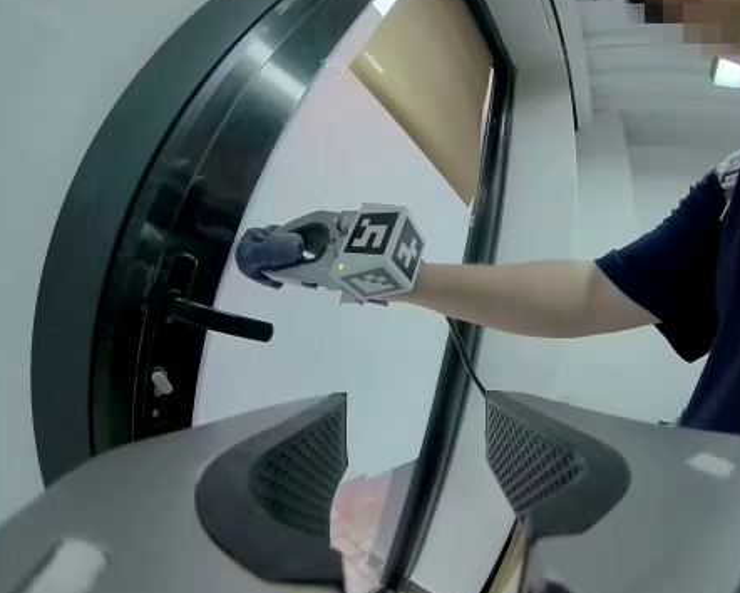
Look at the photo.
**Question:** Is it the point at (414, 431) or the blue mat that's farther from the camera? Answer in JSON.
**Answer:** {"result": null}

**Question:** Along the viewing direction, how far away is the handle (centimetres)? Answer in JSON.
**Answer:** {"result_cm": 26.1}

